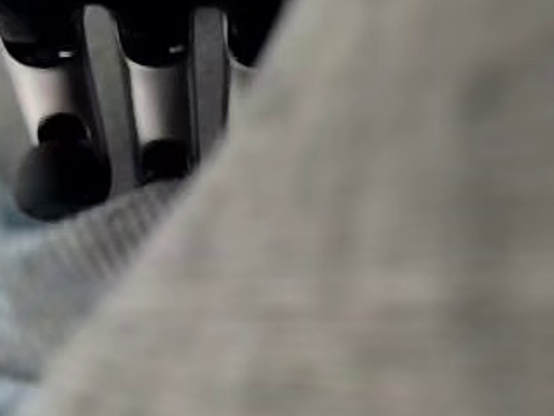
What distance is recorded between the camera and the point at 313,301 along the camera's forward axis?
7.1 centimetres

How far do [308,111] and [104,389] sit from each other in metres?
0.060

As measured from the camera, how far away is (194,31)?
83 millimetres

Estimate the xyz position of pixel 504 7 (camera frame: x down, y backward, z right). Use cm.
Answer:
(-2.9, -8.7, 3.3)

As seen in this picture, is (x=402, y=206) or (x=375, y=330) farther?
(x=402, y=206)

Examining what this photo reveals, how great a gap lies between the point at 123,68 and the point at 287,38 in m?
0.031

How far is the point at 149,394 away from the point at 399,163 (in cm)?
5.4

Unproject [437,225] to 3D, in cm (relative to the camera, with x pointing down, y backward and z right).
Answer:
(0.3, -8.7, 2.5)

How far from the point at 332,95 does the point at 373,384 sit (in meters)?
0.055

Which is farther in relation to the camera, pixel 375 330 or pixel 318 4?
pixel 318 4

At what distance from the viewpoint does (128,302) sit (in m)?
0.081

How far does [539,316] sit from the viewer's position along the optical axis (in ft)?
0.248

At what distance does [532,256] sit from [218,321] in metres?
0.045

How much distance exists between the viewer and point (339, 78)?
10.0 cm

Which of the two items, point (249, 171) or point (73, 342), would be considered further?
point (249, 171)

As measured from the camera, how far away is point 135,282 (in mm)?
83

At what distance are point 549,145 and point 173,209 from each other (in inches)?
2.18

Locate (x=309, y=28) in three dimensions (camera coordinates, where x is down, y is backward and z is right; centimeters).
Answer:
(-3.1, -10.2, 0.6)

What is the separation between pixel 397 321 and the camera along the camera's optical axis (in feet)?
0.246

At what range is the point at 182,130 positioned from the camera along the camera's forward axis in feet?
0.316

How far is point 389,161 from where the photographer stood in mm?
94
